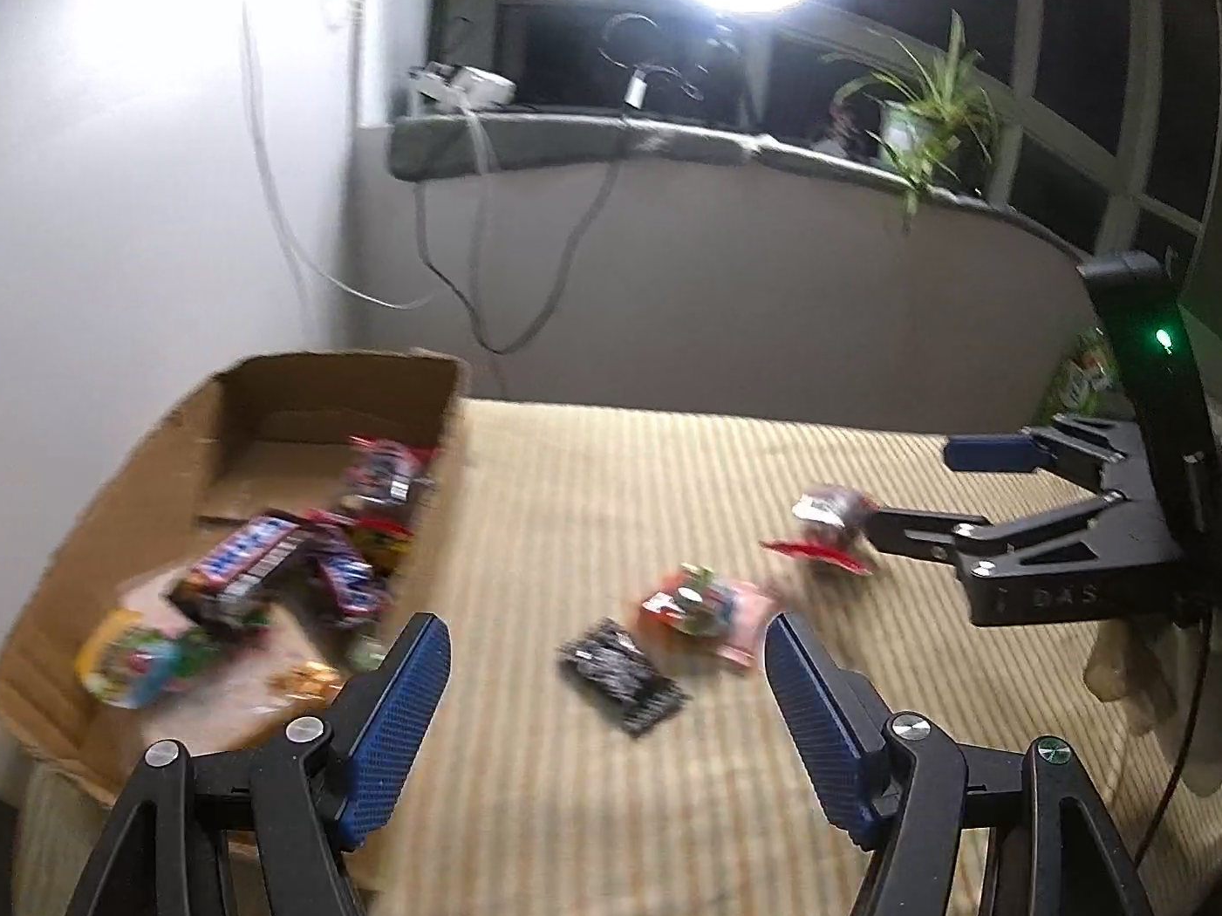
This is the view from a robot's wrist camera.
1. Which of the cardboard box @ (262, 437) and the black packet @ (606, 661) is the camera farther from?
cardboard box
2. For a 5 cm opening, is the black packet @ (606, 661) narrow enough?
yes
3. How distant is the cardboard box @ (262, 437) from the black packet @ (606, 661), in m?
0.268
